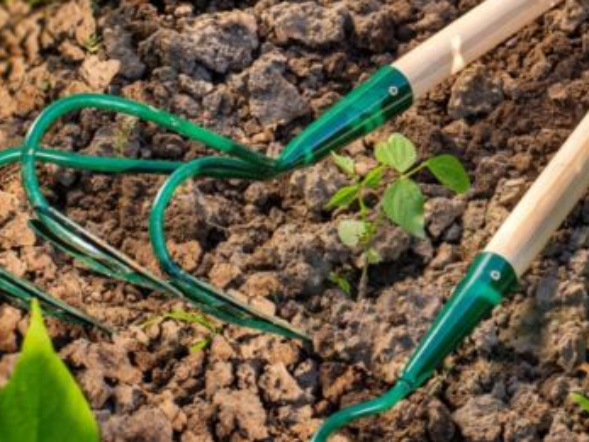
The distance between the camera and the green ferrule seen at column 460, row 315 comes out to 1137 millimeters.
